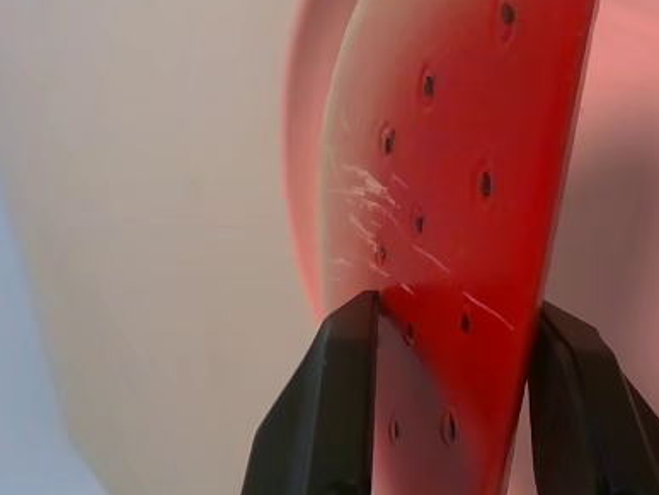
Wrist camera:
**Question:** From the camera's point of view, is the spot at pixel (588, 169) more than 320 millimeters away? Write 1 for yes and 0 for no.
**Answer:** 0

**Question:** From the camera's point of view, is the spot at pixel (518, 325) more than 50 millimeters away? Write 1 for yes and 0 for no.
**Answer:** 1

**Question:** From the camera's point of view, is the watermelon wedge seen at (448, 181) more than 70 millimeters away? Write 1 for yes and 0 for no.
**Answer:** 1

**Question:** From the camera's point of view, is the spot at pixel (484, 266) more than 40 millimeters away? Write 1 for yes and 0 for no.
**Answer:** 1

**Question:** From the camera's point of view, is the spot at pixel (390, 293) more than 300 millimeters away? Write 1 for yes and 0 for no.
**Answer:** 0

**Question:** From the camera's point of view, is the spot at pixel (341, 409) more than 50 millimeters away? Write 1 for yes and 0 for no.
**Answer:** 1

